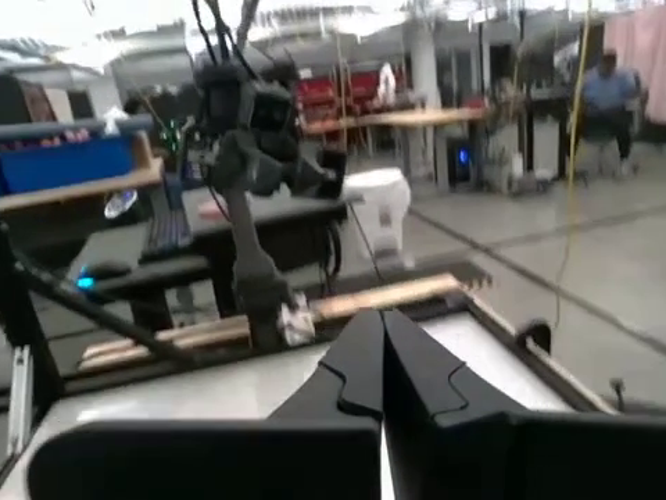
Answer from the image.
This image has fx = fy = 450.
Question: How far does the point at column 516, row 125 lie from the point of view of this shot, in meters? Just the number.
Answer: 4.912

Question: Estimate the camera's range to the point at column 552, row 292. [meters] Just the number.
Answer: 3.100

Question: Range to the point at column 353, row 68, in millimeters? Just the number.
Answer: 4998

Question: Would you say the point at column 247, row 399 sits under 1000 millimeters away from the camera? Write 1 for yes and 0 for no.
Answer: 1

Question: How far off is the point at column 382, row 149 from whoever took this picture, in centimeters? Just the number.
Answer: 532.5

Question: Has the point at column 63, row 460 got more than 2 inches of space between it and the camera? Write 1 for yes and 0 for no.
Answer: 0

